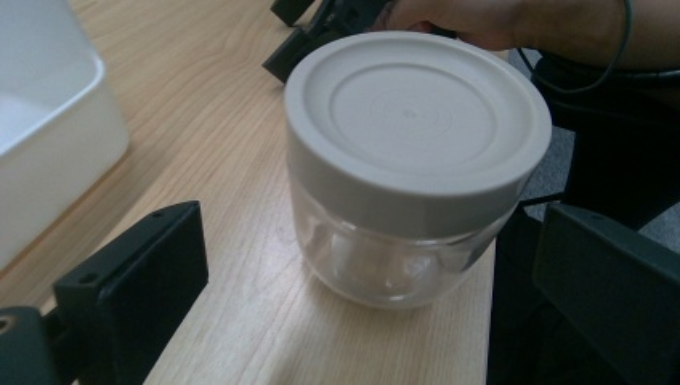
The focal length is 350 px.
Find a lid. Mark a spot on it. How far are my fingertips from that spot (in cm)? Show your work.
Where the fingertips would meet: pixel (369, 215), depth ≈ 11.4 cm
Lid: pixel (419, 117), depth ≈ 10.9 cm
Forward = object depth − fingertip depth = 10.9 − 11.4 = -0.5 cm
Right of the fingertips ≈ 1.5 cm
Down from the fingertips ≈ -3.1 cm
Total distance = √(forward² + right² + down²) = √((-0.5)² + 1.5² + (-3.1)²) = 3.5 cm
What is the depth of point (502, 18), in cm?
22.7
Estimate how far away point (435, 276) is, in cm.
12.1
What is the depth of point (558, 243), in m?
0.082
